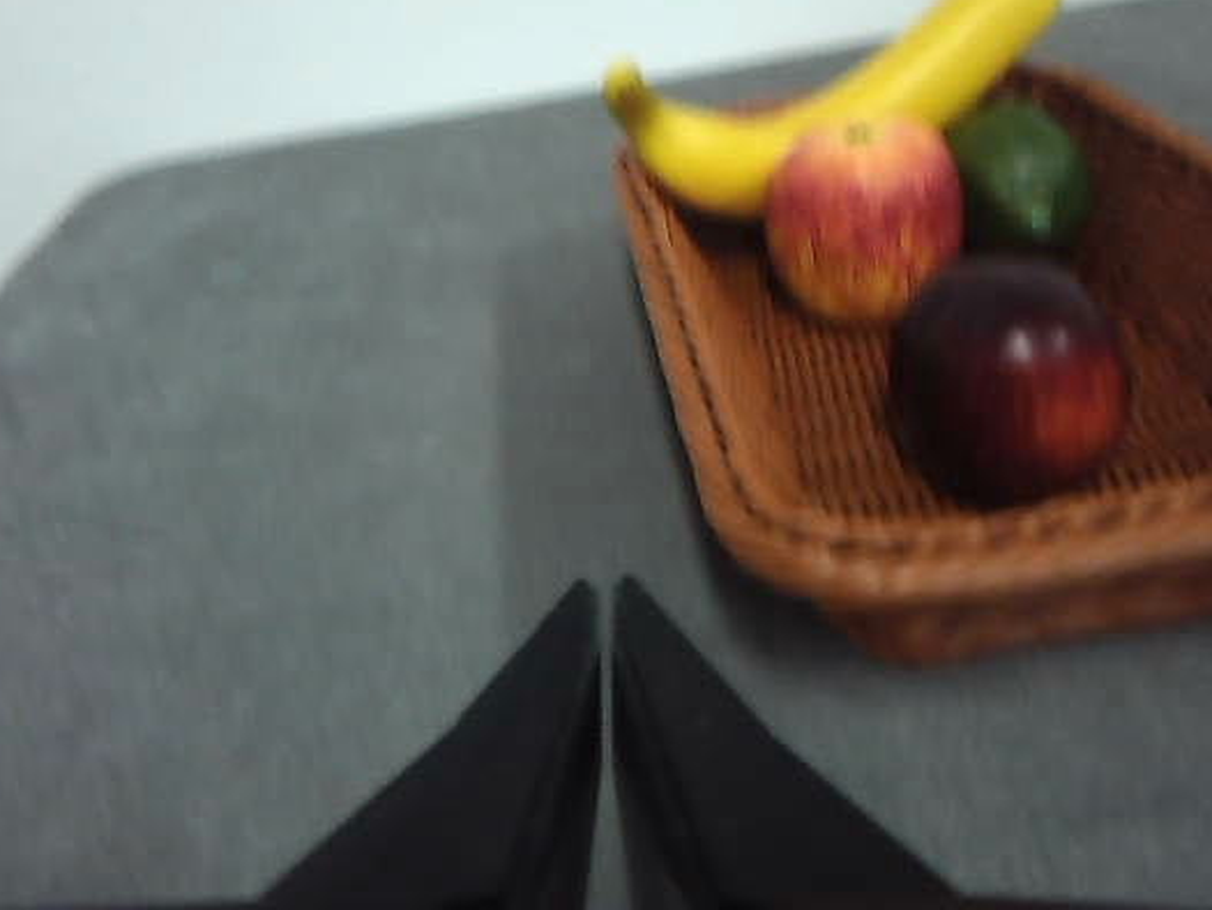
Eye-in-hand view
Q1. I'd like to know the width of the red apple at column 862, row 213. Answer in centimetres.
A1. 6.6 centimetres

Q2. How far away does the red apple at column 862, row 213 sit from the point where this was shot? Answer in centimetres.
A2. 34.7 centimetres

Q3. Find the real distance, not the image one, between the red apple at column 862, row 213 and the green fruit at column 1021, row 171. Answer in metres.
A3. 0.069 metres

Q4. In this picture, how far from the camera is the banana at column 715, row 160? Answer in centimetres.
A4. 39.8 centimetres

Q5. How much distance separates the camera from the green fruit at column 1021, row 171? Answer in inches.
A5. 14.7 inches

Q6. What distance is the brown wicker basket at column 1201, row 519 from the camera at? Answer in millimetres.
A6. 206 millimetres

